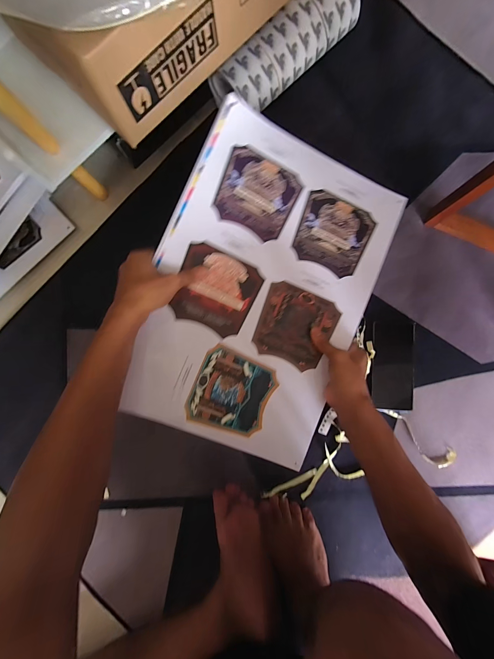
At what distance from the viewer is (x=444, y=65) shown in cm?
56.7

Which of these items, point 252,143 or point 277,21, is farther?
point 277,21

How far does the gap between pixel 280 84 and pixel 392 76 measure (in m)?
0.252

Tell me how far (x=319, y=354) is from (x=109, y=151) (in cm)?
59.2

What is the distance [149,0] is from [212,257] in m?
0.275

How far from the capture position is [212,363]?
40.7 centimetres

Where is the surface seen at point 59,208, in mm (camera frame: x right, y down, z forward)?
(-393, -253, 554)

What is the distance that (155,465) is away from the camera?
0.502 m

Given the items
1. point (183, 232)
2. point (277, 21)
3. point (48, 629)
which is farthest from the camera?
point (277, 21)

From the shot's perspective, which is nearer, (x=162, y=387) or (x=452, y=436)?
(x=162, y=387)

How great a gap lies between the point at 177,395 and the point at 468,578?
1.351 ft

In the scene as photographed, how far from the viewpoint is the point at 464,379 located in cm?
49.7

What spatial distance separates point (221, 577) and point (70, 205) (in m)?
0.770

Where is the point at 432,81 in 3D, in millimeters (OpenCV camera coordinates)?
(396, -530, 564)

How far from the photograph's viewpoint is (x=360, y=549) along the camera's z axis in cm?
49.2

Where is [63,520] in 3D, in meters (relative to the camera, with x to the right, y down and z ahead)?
(-0.165, 0.171, 0.238)

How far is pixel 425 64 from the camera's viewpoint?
0.562 metres

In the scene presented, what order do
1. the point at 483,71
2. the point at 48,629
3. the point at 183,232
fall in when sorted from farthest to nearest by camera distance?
the point at 483,71 > the point at 183,232 > the point at 48,629

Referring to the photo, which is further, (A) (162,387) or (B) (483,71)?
(B) (483,71)

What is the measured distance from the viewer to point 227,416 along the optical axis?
0.411 m

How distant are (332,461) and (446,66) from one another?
859 millimetres

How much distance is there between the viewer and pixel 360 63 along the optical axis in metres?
0.570

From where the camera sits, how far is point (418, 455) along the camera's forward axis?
494 mm
